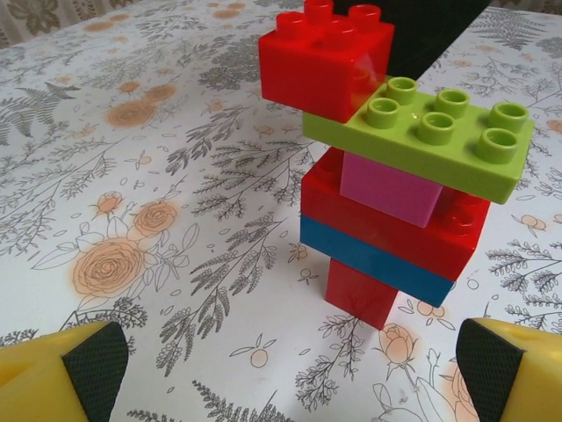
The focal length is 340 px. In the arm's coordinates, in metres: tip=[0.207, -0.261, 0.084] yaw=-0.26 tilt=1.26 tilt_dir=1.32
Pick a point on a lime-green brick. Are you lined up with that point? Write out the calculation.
Lime-green brick: pixel (465, 147)
Going straight down, the gripper lands at: (295, 414)
Error right in the image ≈ 0.050 m
Error up in the image ≈ 0.034 m
Image right, in the arm's axes = (cos(yaw), sin(yaw)) = (cos(-0.26), sin(-0.26)) = (0.966, -0.257)
Image up, in the arm's axes = (-sin(yaw), cos(yaw)) = (0.257, 0.966)
Move = error right × image right + error up × image up = 0.050 × (0.966, -0.257) + 0.034 × (0.257, 0.966) = (0.057, 0.020) m
Goal = tip + move = (0.207, -0.261) + (0.057, 0.020) = (0.264, -0.241) m
Length of the move = √(0.057² + 0.020²) = 0.060 m
Lined up (within 0.02 m)? 0.060 ≥ 0.02, so no
